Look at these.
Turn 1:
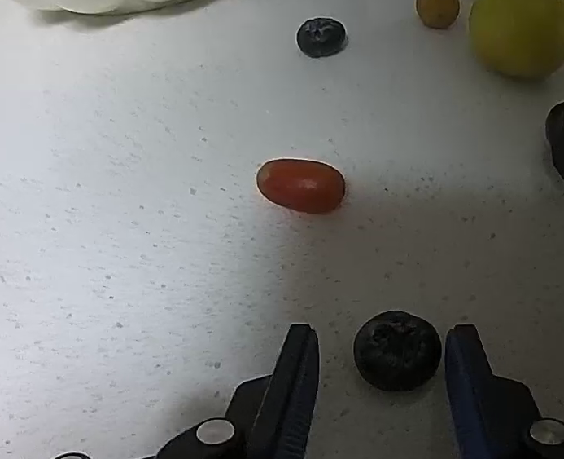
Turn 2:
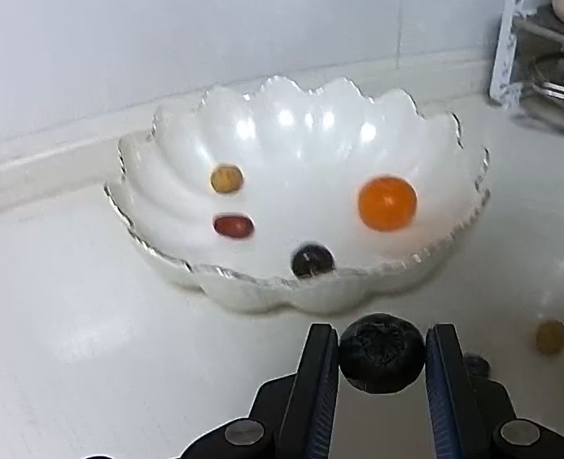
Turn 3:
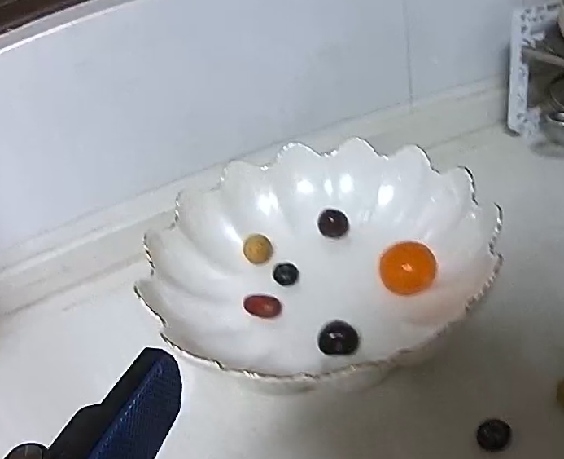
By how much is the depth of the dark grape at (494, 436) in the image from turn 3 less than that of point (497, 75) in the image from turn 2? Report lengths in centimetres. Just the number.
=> 27.3
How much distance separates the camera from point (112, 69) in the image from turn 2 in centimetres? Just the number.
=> 44.1
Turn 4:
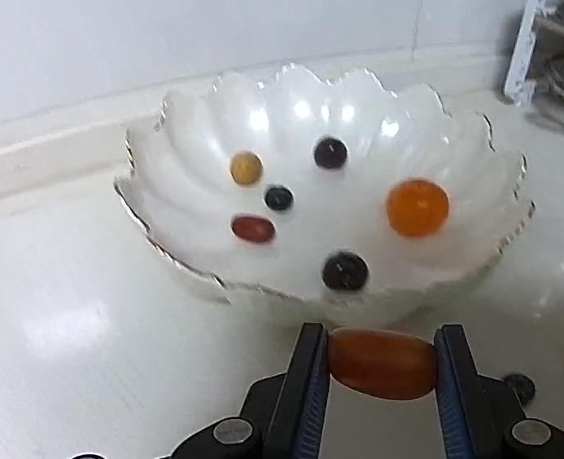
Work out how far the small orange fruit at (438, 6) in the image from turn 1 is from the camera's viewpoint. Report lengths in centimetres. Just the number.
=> 21.8
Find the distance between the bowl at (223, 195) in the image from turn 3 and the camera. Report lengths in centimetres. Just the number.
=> 47.6
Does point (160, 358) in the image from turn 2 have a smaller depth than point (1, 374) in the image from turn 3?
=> yes
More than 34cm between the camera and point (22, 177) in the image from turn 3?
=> yes
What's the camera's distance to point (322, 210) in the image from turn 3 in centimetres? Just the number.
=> 48.7
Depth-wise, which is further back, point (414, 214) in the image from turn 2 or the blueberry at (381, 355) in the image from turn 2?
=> point (414, 214) in the image from turn 2
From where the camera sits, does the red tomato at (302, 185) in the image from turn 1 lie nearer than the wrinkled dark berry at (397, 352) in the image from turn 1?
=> no
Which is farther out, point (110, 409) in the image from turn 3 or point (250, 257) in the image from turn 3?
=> point (250, 257) in the image from turn 3
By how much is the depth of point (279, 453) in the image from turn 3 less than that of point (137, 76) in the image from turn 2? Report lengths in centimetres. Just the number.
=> 14.5
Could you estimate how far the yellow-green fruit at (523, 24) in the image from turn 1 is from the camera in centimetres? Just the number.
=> 16.9
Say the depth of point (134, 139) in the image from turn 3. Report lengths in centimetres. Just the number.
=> 46.8
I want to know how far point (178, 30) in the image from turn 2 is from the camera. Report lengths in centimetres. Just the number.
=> 44.4
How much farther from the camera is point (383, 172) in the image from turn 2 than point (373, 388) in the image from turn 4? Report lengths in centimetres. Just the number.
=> 32.2
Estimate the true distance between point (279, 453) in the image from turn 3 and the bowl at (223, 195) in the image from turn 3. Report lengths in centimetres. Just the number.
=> 25.0
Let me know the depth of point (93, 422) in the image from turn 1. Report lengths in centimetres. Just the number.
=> 13.3
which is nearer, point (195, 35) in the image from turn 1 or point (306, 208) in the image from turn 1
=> point (306, 208) in the image from turn 1
